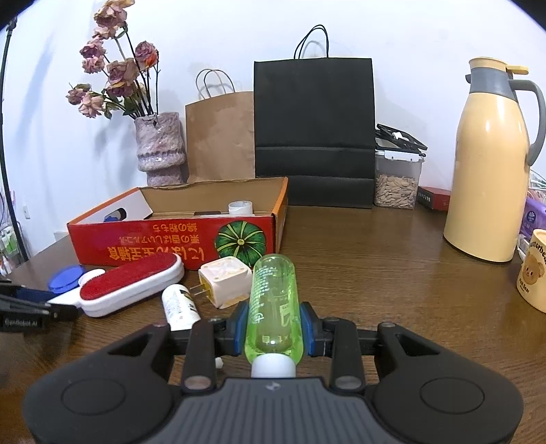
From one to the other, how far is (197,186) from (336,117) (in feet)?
1.029

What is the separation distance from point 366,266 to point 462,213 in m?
0.188

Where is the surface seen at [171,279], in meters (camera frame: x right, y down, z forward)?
(-0.109, 0.060, 0.252)

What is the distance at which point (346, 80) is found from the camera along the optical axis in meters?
0.450

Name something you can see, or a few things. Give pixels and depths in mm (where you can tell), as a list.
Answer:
- brush [131,284]: 228 mm
- box [170,240]: 290 mm
- yellow thermos [487,171]: 259 mm
- mug [535,271]
- green transparent bottle [273,295]

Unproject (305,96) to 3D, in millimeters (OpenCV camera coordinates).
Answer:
(66, -263, 484)

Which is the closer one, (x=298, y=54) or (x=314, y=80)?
(x=314, y=80)

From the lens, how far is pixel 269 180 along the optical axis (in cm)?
48.2

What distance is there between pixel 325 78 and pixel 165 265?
1.501 feet

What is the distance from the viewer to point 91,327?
0.199 metres

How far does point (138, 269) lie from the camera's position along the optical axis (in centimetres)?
25.2

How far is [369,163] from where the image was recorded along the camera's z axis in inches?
19.29

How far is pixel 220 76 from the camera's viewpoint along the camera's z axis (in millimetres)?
603

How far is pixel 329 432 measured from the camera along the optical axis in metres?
0.036

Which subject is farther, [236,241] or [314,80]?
[314,80]

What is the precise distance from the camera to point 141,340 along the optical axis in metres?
0.074

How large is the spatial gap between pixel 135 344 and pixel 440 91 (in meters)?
0.735

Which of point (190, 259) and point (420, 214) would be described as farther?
point (420, 214)
